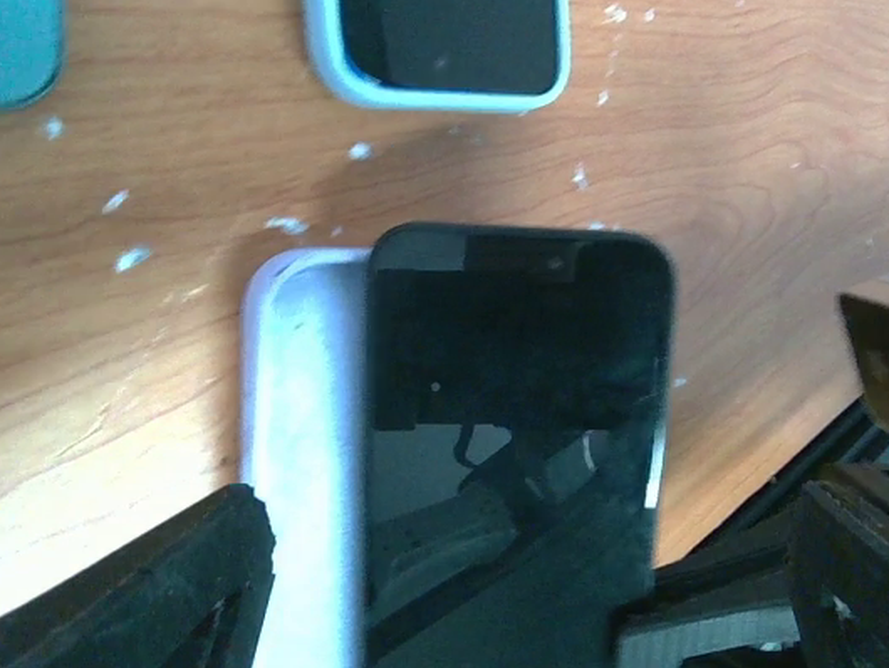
Query: If this photo were printed as a transparency, would the case at (302,450) appear on the left or right when viewed face-up?
Result: left
Query: Could the gripper sweep through the whole left half of the photo and hit the part of the case at (302,450)?
Result: yes
